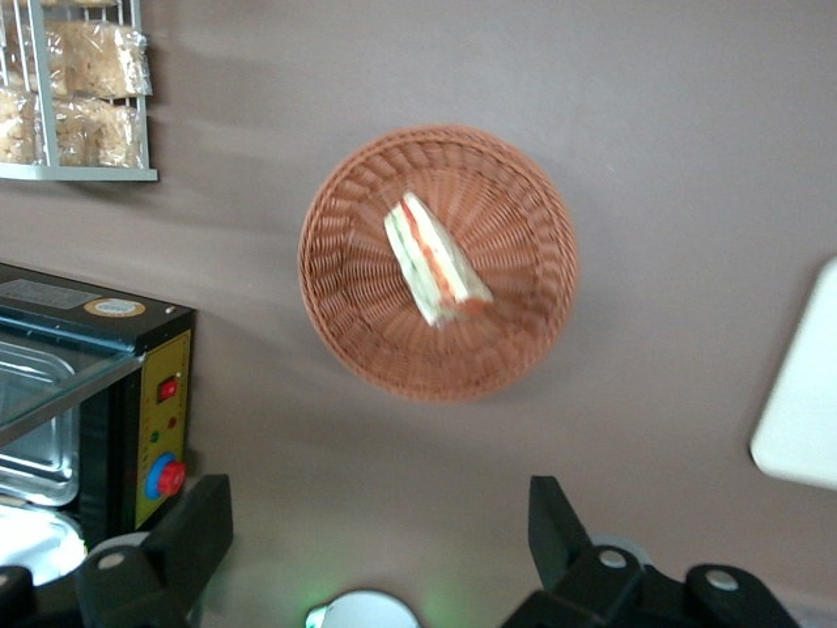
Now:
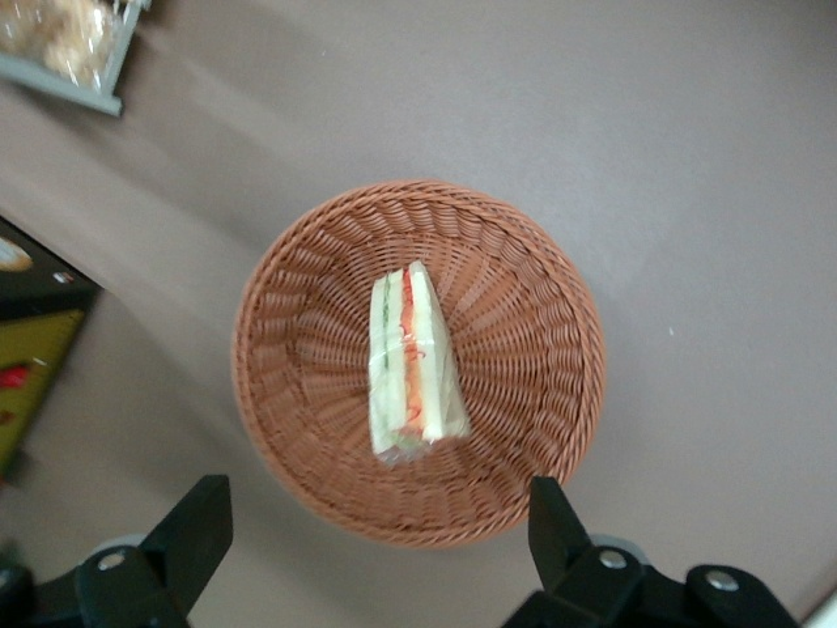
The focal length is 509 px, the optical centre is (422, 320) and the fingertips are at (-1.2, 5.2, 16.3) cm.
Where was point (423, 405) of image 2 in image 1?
[449, 281]
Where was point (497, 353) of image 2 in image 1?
[490, 235]
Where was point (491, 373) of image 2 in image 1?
[491, 251]
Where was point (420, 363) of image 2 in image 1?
[436, 256]
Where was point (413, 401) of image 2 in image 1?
[441, 281]
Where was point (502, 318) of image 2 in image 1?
[484, 208]
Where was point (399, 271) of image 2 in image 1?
[398, 204]
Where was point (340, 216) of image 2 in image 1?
[342, 183]
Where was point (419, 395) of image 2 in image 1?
[443, 276]
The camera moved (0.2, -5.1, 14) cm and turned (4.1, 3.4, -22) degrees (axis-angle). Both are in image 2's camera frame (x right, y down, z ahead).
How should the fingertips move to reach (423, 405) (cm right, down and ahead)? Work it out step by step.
In image 1: (449, 281)
Lens distortion: small
Without the rotation = (449, 281) rotated by (-4.1, -3.4, 22) degrees = (425, 324)
Disparity in y = 324 - 405 = -81 px
Pixels from centre = 324 - 320 = 4 px
Depth = (focal length * move down - pixels from centre * move ahead) / disparity = (509 * (-5.1) - 4 * 14) / (-81) = (-2595.9 - 56) / (-81) = -2651.9 / (-81) = 32.7 cm
Right of the camera = (x - centre x) * depth / focal length = (423 - 422) * 32.7 / 509 = 0.1 cm
Down from the camera = (y - centre y) * depth / focal length = (405 - 320) * 32.7 / 509 = 5.5 cm
Offset = (right, down, depth) - fingertips = (0.1, 5.5, 32.7) - (-1.2, 5.2, 16.3) = (1.3, 0.3, 16.4) cm
Between the fingers? no
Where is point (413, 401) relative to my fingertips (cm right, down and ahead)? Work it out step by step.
In image 1: (441, 281)
Lens distortion: small
Without the rotation = (441, 281) rotated by (-4.1, -3.4, 22) degrees = (418, 321)
Disparity in y = 321 - 401 = -80 px
Pixels from centre = 321 - 320 = 1 px
Depth = (focal length * move down - pixels from centre * move ahead) / disparity = (509 * (-5.1) - 1 * 14) / (-80) = (-2595.9 - 14) / (-80) = -2609.9 / (-80) = 32.6 cm
Right of the camera = (x - centre x) * depth / focal length = (413 - 422) * 32.6 / 509 = -0.6 cm
Down from the camera = (y - centre y) * depth / focal length = (401 - 320) * 32.6 / 509 = 5.2 cm
Offset = (right, down, depth) - fingertips = (-0.6, 5.2, 32.6) - (-1.2, 5.2, 16.3) = (0.6, 0.0, 16.3) cm
Between the fingers? no
